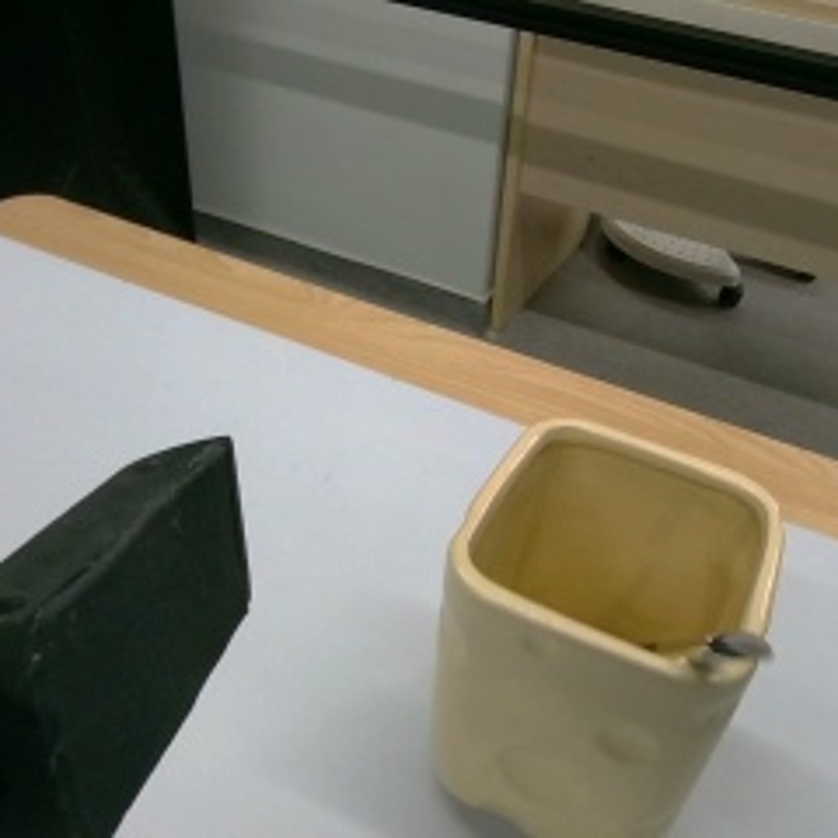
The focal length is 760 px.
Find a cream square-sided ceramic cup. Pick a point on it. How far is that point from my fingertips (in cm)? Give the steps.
Where the fingertips would meet: at (582, 462), depth ~ 11.2 cm
Cream square-sided ceramic cup: at (612, 560), depth ~ 26.1 cm
Ahead = object depth - fingertip depth = 26.1 - 11.2 = 14.9 cm
Right of the fingertips ~ 2.2 cm
Down from the fingertips ~ 4.2 cm
Distance = sqrt(ahead**2 + right**2 + down**2) = sqrt(14.9**2 + 2.2**2 + 4.2**2) = 15.6 cm
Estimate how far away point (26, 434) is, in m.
0.36
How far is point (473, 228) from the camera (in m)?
1.55
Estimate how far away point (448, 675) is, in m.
0.21
